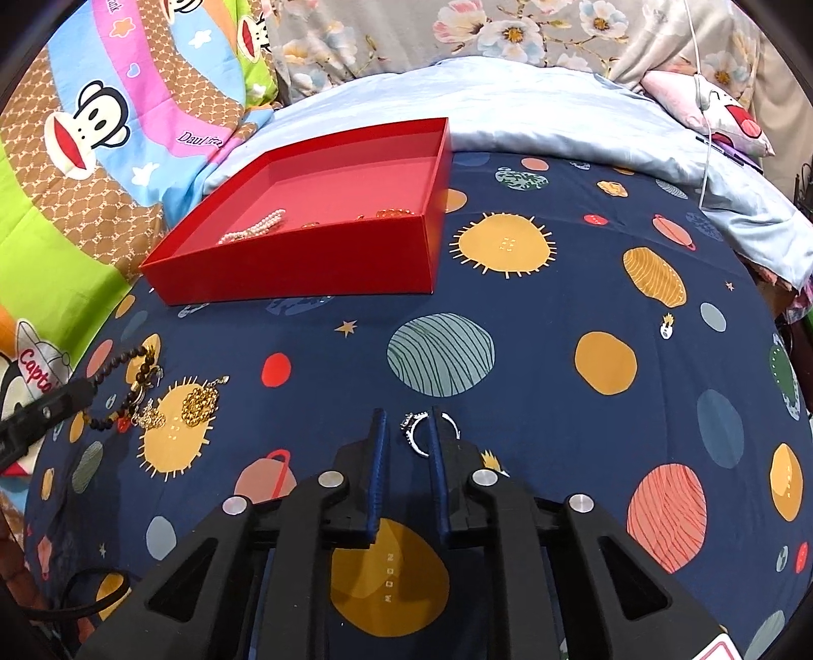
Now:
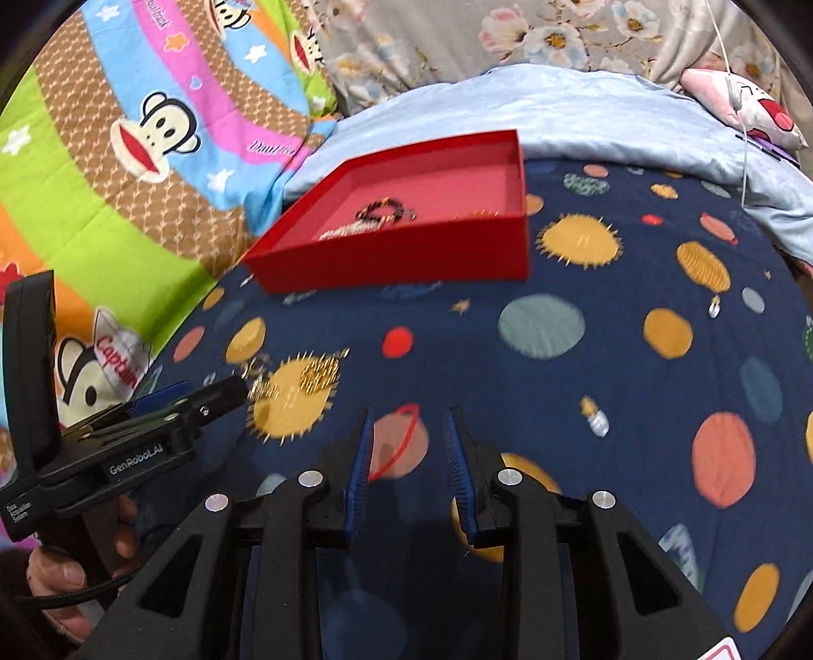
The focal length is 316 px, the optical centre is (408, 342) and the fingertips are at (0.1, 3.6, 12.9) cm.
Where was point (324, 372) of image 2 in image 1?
[204, 401]
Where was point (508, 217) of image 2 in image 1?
[412, 216]
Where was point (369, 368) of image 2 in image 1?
[246, 399]
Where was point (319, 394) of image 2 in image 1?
[199, 426]
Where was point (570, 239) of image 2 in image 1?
[492, 242]
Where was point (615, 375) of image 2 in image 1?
[531, 419]
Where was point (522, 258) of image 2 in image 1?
[425, 266]
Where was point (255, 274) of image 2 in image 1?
[154, 282]
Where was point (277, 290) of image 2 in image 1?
[174, 300]
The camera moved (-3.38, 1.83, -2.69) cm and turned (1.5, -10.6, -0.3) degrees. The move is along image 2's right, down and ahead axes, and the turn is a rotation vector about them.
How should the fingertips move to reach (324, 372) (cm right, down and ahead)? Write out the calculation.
Match in image 1: (204, 401)
Lens distortion: too large to triangulate
Estimated depth ≈ 19.8 cm
Right of the camera ≈ -5.4 cm
Down from the camera ≈ 2.0 cm
From the fingertips = (right, down, depth) − fingertips = (-5.4, 2.0, 19.8) − (0.1, 3.6, 12.9) = (-5.5, -1.6, 6.9) cm
Between the fingers? no
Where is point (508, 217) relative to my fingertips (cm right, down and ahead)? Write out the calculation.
Match in image 1: (412, 216)
Lens distortion: too large to triangulate
Estimated depth ≈ 16.3 cm
Right of the camera ≈ 5.7 cm
Down from the camera ≈ -7.1 cm
From the fingertips = (right, down, depth) − fingertips = (5.7, -7.1, 16.3) − (0.1, 3.6, 12.9) = (5.6, -10.7, 3.4) cm
Between the fingers? no
